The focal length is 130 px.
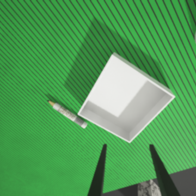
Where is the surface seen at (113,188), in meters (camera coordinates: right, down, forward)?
(0.053, 0.284, 0.390)

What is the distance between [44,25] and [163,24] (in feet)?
0.616

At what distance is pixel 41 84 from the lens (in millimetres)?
273

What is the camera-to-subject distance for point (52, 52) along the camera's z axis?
0.778 feet

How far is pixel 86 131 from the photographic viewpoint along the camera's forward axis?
30.5 cm

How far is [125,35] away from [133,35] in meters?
0.013

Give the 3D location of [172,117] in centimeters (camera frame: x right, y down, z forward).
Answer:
(15.4, 4.1, 23.6)

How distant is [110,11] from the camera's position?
184mm

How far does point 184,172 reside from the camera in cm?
141.9

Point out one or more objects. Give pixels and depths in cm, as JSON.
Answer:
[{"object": "tray", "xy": [124, 99], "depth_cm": 24.0}, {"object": "marker", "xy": [68, 113], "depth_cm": 27.8}]

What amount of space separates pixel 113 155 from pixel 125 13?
30.9 cm

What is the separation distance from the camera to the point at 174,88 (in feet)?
0.686

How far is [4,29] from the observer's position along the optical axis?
9.42 inches

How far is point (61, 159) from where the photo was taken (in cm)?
37.5
